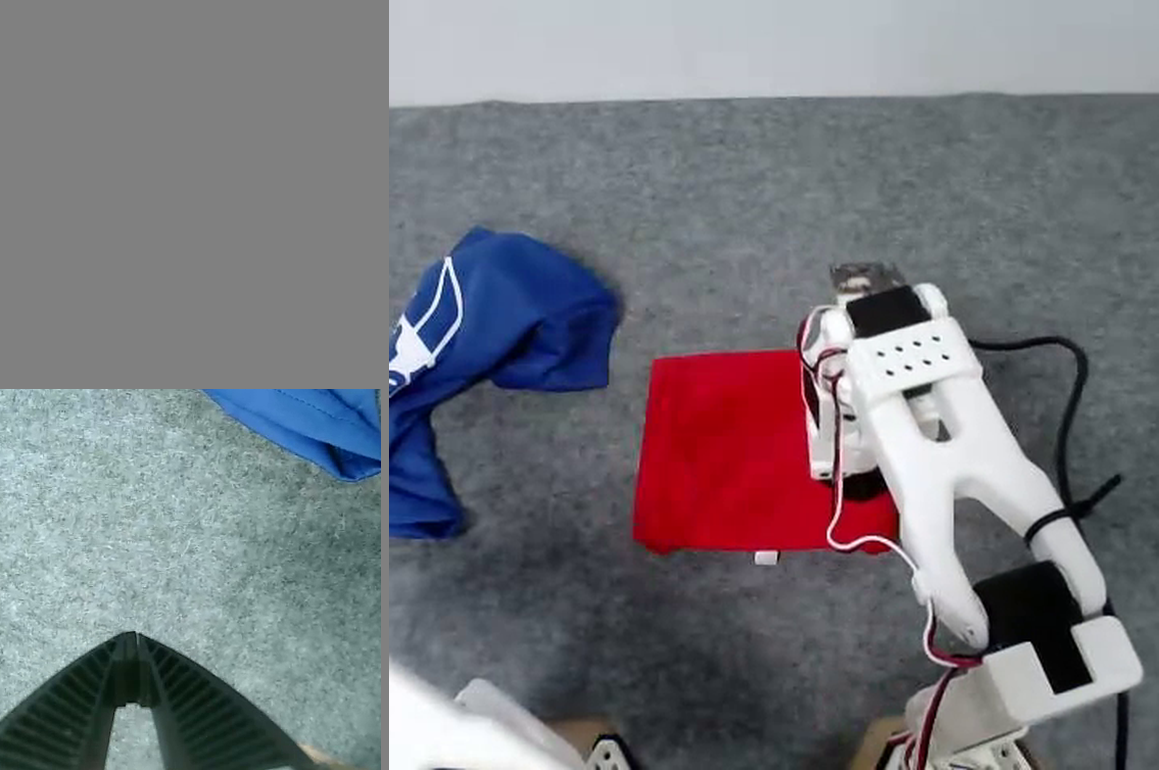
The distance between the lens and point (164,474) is 8.4 in.
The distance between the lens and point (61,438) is 8.5 in.
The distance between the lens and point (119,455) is 8.4 in.
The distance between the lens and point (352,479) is 7.5 in.
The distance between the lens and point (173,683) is 4.4 in.
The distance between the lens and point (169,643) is 8.8 in.
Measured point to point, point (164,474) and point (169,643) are 3.2 in apart.
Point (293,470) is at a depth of 8.1 in.
